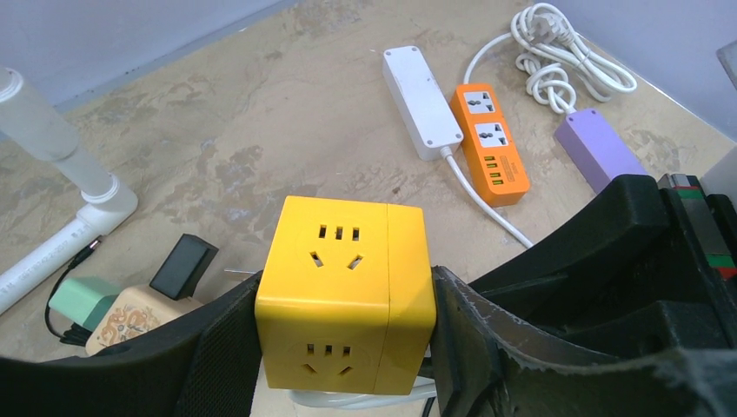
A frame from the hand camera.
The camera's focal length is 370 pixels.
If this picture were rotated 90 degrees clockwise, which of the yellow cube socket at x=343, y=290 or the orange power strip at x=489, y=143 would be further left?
The yellow cube socket
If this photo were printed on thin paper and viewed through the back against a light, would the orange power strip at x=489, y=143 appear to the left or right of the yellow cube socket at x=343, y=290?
Left
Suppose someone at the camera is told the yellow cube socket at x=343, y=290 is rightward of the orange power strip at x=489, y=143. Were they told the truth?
No
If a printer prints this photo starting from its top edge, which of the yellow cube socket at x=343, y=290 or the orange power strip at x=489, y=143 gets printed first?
The orange power strip
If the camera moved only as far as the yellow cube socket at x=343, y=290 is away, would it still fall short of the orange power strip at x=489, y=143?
Yes
